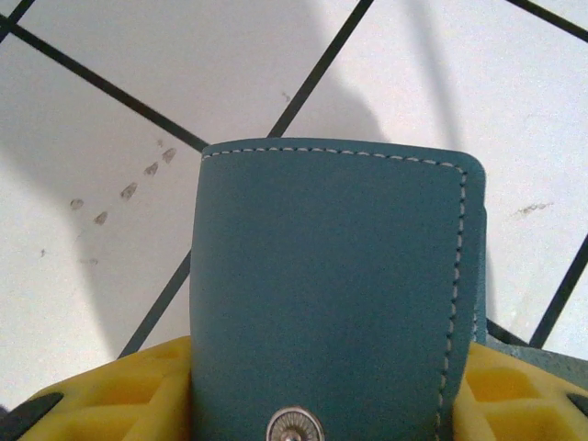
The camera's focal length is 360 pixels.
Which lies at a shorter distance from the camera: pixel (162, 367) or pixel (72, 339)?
pixel (162, 367)

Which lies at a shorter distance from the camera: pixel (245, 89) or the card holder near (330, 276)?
card holder near (330, 276)

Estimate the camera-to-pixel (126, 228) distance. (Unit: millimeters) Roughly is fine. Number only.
114

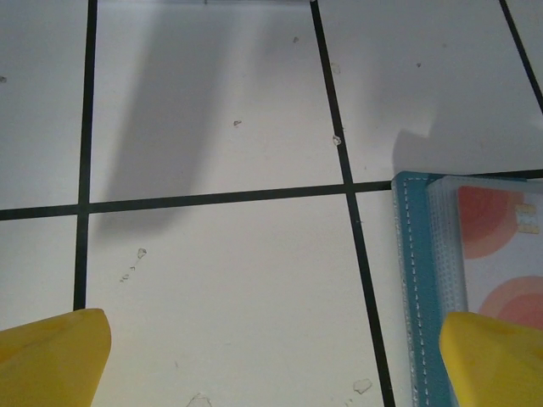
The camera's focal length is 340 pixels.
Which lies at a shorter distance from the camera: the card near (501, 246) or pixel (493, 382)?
pixel (493, 382)

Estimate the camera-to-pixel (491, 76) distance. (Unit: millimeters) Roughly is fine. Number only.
156

